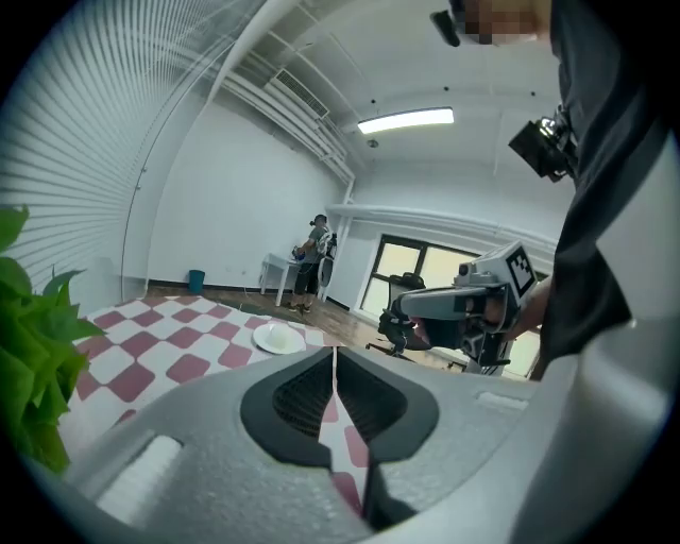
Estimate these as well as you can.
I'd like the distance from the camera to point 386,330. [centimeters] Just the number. 160.8
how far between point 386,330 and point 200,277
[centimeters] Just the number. 239.1
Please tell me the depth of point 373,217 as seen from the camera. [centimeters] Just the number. 297.1
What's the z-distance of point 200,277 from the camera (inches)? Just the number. 68.3
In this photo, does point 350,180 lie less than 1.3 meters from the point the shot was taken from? no
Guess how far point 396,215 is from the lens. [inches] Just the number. 98.8
